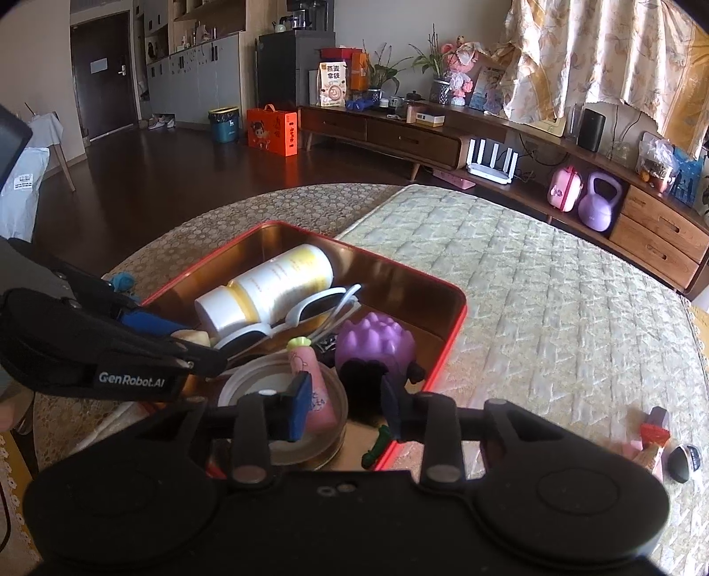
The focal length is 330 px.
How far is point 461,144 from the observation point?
56.59 inches

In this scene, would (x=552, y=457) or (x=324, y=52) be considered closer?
(x=552, y=457)

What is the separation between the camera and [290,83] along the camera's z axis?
1.863 metres

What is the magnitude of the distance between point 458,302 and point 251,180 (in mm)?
1825

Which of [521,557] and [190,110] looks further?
[190,110]

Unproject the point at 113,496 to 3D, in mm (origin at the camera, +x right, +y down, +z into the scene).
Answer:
(-43, 35, 41)

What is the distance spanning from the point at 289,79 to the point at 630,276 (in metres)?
2.258

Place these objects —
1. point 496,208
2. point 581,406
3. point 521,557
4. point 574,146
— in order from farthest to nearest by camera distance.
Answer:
point 574,146 → point 496,208 → point 581,406 → point 521,557

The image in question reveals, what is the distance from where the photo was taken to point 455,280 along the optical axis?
327 millimetres

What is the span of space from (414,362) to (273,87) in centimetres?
246.1

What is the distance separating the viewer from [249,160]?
2.053 metres

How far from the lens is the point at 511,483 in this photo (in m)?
0.050

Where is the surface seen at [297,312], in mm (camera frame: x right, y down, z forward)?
(-35, 7, 224)

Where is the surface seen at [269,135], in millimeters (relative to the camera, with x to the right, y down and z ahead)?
(-547, -1161, 2046)

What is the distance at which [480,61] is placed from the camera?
1330mm

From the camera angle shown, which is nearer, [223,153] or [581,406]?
[581,406]

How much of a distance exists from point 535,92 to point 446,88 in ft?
1.562

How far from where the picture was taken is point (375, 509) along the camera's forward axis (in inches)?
1.90

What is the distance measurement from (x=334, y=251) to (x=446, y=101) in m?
1.695

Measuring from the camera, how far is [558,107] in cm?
113.6

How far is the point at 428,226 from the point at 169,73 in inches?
163.40

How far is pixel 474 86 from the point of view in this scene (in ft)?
4.763

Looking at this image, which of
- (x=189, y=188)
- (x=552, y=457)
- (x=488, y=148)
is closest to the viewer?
(x=552, y=457)
